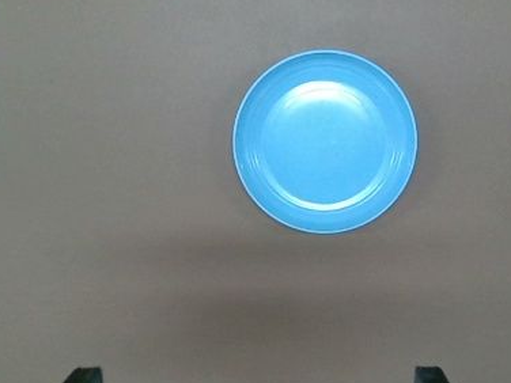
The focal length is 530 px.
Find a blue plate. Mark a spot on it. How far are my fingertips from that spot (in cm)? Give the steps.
Where the fingertips would meet: pixel (260, 378), depth ≈ 16.4 cm
Blue plate: pixel (322, 141), depth ≈ 58.3 cm
Forward = object depth - fingertip depth = 58.3 - 16.4 = 41.9 cm
Right of the fingertips ≈ 4.2 cm
Down from the fingertips ≈ -10.4 cm
Straight-line distance = sqrt(forward^2 + right^2 + down^2) = sqrt(41.9^2 + 4.2^2 + (-10.4)^2) = 43.4 cm
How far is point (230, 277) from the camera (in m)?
0.608
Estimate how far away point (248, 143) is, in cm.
57.4
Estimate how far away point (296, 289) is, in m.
0.609
